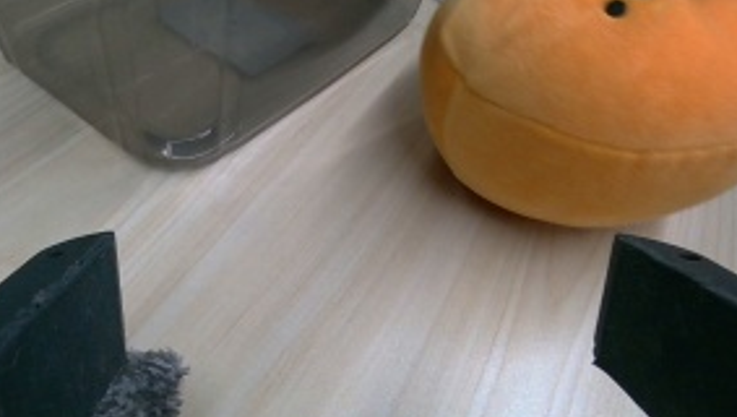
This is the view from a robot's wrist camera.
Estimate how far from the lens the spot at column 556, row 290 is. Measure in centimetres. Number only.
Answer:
22.4
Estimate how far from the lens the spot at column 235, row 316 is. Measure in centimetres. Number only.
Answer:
18.6
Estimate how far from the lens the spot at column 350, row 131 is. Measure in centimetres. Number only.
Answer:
25.7
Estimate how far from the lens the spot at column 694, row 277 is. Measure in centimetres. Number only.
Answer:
8.4
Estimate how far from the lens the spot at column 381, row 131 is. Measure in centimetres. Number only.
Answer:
26.1
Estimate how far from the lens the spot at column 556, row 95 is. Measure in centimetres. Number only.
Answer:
18.5
